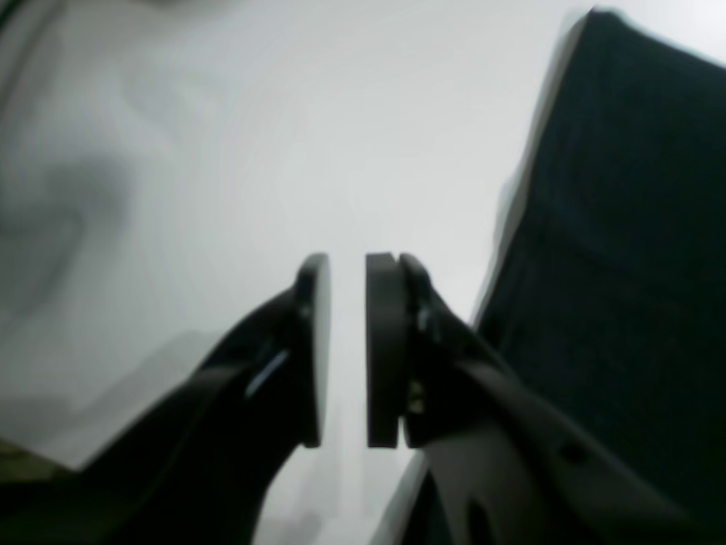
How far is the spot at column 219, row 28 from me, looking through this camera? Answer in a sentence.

Relative to the camera, the spot at column 219, row 28 sits at a depth of 0.254 m.

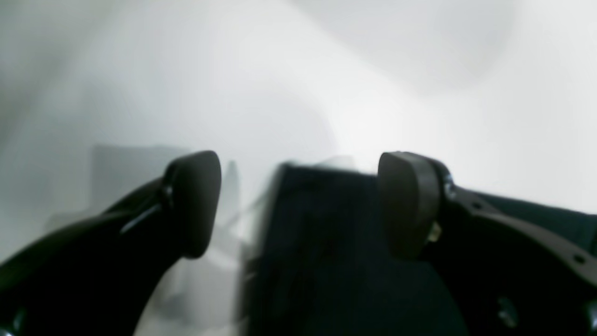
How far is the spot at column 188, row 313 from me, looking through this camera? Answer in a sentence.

Relative to the camera, the spot at column 188, row 313 sits at a depth of 0.157 m.

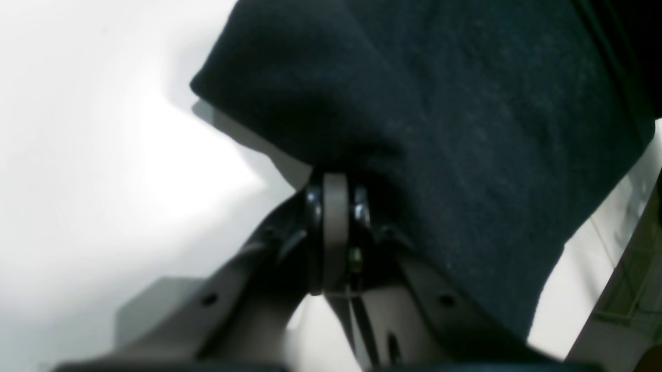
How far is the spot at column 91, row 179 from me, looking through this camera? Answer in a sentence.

Relative to the camera, the spot at column 91, row 179 sits at a depth of 0.102 m.

